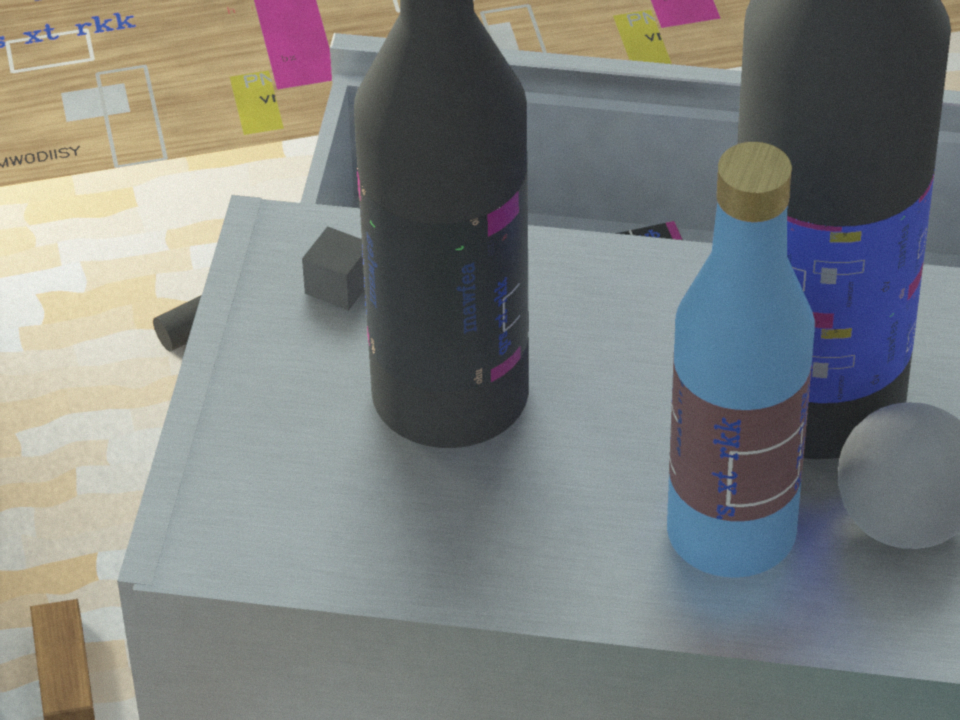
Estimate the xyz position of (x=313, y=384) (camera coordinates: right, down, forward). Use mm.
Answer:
(-80, 12, 1560)

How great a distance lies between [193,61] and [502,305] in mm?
1773

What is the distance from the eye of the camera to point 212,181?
7.272ft

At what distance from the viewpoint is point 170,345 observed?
2097 mm

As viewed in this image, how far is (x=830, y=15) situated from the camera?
1341mm

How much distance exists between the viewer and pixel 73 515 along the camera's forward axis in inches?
79.41

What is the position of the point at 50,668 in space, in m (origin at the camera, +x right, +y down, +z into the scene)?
(-0.253, 0.182, 1.908)

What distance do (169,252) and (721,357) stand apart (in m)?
0.860

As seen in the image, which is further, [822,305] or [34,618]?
[34,618]

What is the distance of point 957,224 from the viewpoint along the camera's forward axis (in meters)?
1.764

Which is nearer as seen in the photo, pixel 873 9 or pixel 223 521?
pixel 873 9

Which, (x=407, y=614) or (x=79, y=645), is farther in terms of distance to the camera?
(x=79, y=645)

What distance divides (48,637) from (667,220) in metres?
0.453

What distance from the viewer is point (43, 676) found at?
6.246 feet

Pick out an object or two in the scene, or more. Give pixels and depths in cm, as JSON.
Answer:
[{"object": "block", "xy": [334, 268], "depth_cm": 157.7}]

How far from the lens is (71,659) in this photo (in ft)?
6.273

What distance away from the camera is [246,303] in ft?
5.239

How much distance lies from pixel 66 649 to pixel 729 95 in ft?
1.723
